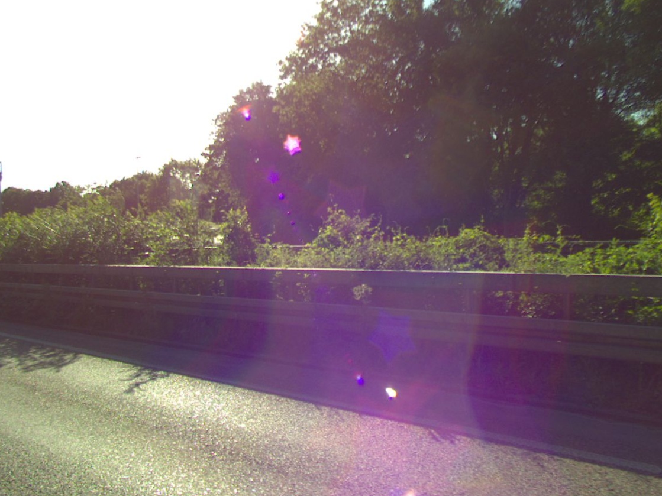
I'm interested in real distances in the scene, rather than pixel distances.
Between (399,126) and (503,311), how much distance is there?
26.5 meters

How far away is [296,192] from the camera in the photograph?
48.7 meters

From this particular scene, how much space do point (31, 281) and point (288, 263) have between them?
24.1 ft

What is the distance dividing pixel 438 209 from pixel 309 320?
26.3m

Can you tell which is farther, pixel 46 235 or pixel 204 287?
pixel 46 235

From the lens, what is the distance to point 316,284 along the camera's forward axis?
7.67 metres

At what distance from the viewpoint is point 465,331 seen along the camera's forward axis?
621cm

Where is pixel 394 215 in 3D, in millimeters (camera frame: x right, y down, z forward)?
(3572, -1783, 33660)

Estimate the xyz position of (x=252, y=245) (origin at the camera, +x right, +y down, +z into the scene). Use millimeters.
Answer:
(-1505, -44, 11235)

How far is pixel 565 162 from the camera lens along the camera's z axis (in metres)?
24.2

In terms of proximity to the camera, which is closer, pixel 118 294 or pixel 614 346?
pixel 614 346

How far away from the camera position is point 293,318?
7.66m

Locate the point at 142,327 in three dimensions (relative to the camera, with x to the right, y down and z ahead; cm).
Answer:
(-329, 134, 1016)

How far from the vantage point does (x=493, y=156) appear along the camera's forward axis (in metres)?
27.9

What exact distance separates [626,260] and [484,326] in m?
1.97

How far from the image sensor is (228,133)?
54.9 metres

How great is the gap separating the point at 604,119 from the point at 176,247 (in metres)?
18.4

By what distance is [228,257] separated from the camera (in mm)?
10497

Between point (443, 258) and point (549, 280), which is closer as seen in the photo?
point (549, 280)

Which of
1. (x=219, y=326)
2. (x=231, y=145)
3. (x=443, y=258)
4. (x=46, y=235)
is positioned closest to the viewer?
(x=443, y=258)

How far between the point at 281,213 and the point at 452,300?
39995mm

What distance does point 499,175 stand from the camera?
31599 mm

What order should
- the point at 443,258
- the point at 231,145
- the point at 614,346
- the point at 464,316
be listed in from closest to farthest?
1. the point at 614,346
2. the point at 464,316
3. the point at 443,258
4. the point at 231,145
